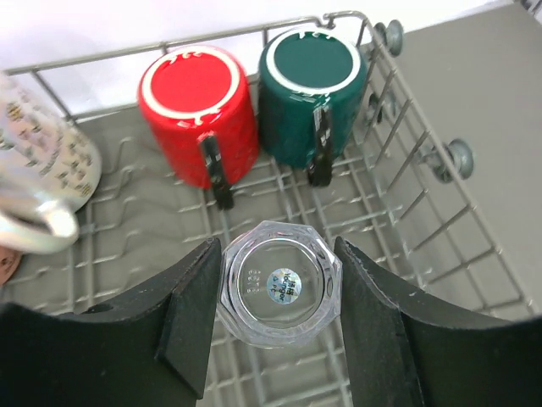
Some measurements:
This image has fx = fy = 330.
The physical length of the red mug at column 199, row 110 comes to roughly 11 cm.
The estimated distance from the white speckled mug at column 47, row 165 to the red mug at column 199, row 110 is 12 cm.
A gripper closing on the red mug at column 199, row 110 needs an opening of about 8 cm.
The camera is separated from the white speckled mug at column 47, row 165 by 24 cm.
